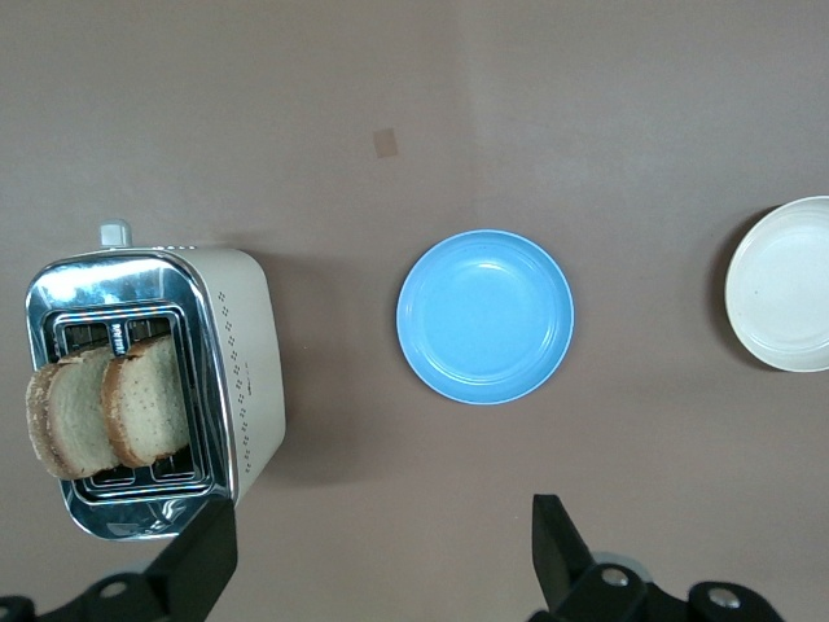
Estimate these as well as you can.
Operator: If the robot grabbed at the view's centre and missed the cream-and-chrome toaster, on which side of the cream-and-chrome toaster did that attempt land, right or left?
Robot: right
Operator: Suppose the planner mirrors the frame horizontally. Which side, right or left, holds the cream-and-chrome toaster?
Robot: right
